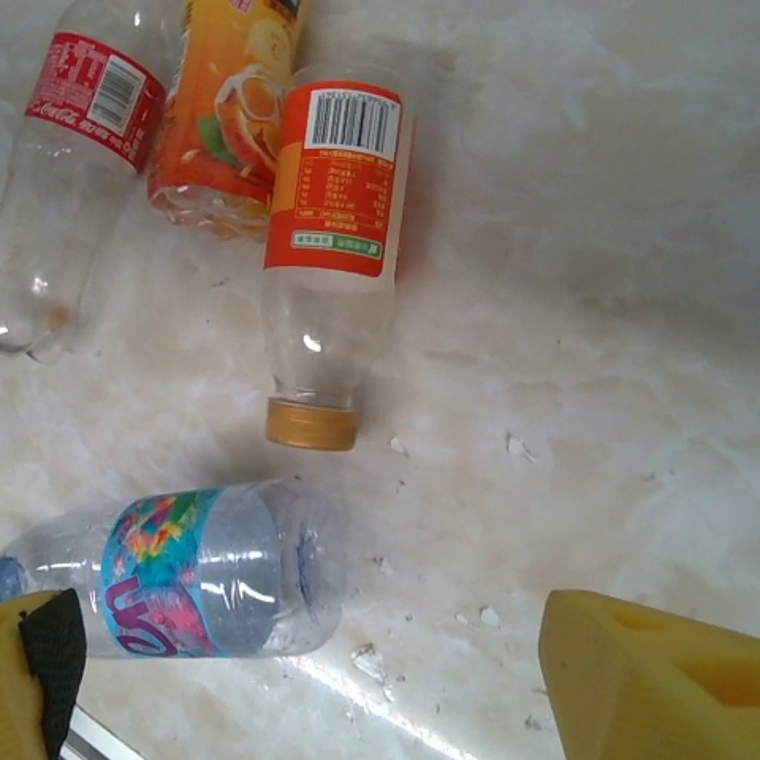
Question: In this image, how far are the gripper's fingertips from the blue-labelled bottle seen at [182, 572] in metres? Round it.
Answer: ~0.15 m

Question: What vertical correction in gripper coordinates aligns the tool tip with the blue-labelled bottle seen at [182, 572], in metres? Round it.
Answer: down by 0.09 m

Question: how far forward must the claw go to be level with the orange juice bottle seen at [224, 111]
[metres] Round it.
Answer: ~0.23 m

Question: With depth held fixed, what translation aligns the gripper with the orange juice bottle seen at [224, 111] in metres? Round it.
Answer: left by 0.04 m, then up by 0.06 m

